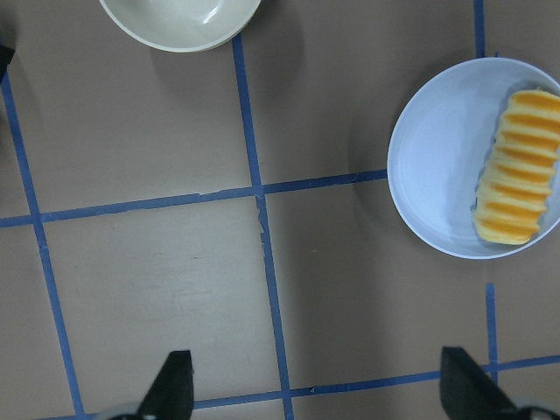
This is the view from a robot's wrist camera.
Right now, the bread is 32 centimeters from the gripper tips.
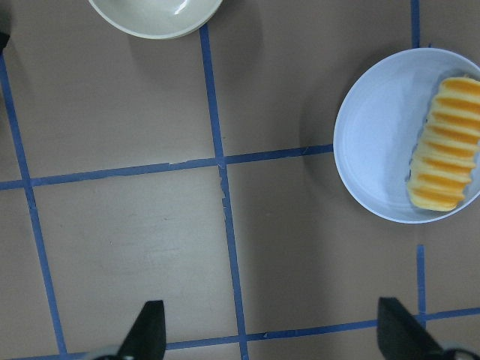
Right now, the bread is 32 centimeters from the gripper tips.
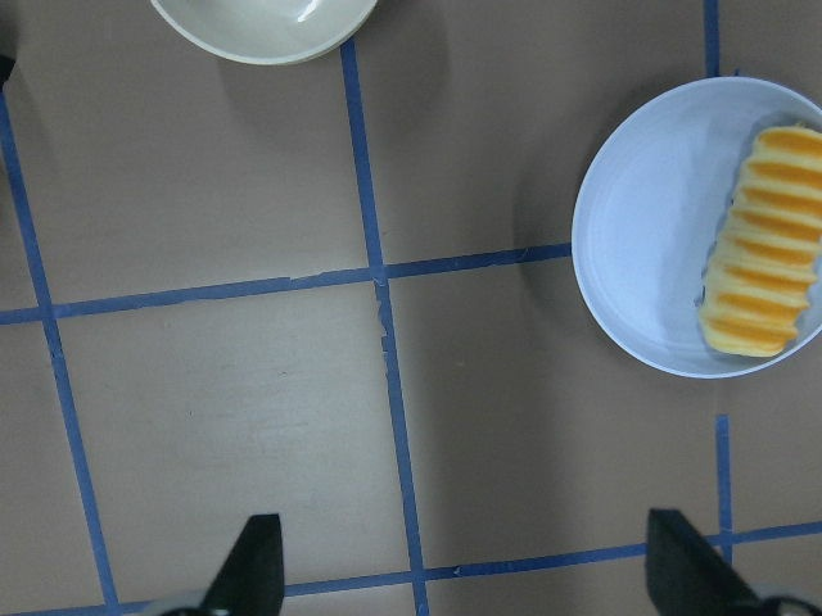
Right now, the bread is 32 centimeters from the gripper tips.
